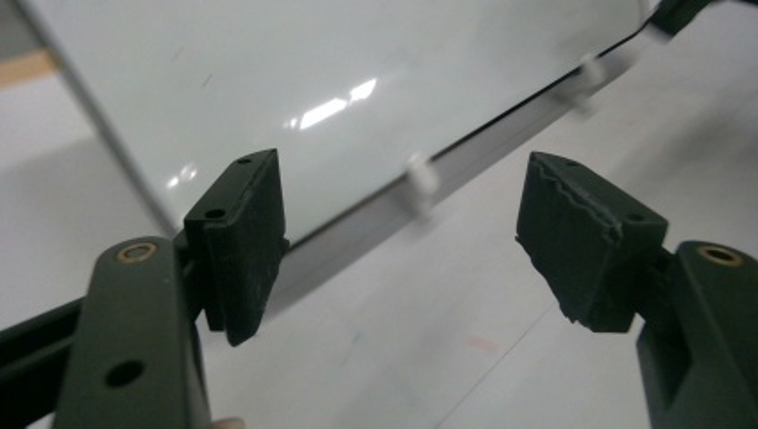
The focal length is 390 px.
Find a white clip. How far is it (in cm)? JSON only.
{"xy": [422, 174], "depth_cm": 20.3}
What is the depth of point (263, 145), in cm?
17.3
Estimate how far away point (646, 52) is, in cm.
35.4
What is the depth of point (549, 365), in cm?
17.2
